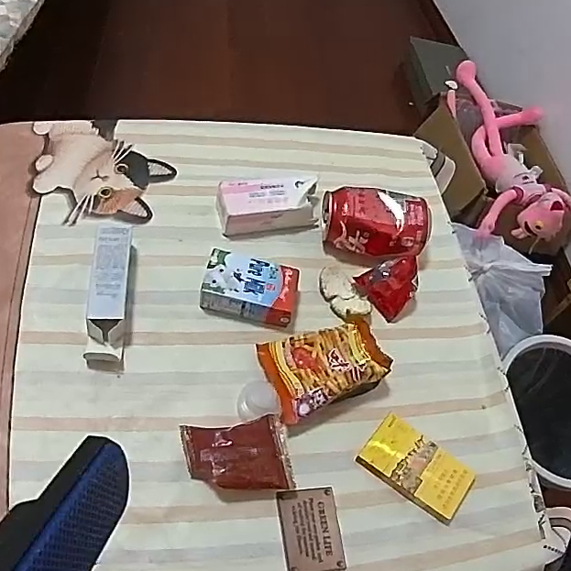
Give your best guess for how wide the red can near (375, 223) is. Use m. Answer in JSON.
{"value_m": 0.072}
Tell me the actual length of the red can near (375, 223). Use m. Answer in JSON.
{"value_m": 0.111}
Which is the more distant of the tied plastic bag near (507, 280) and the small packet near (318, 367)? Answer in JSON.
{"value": "tied plastic bag"}
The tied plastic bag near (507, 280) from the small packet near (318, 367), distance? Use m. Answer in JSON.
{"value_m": 0.664}
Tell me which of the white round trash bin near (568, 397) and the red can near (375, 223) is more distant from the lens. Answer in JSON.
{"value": "white round trash bin"}
